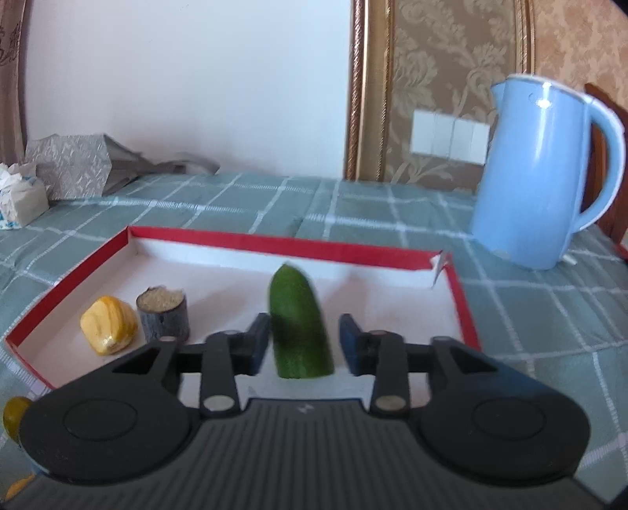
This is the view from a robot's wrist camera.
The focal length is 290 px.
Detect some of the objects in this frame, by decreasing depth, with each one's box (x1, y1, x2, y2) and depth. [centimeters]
1. silver patterned bag: [25, 134, 176, 200], 42.5 cm
2. white box with red rim: [5, 226, 479, 405], 25.6 cm
3. dark cylindrical piece: [136, 286, 190, 342], 16.9 cm
4. yellow fruit: [80, 296, 138, 355], 16.7 cm
5. green cucumber piece: [269, 264, 334, 379], 13.3 cm

